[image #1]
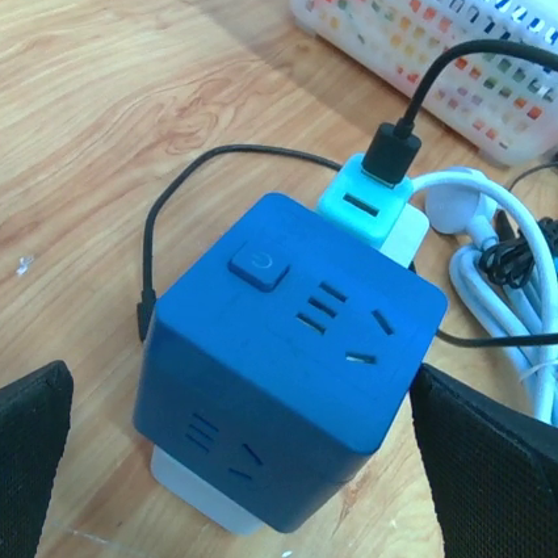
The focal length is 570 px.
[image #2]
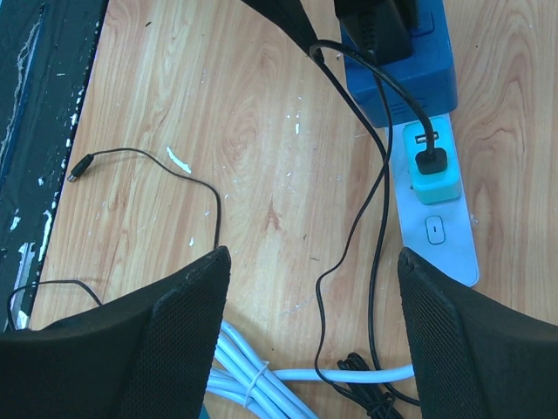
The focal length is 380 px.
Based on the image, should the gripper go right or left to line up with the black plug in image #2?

left

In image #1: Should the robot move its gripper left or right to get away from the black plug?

left

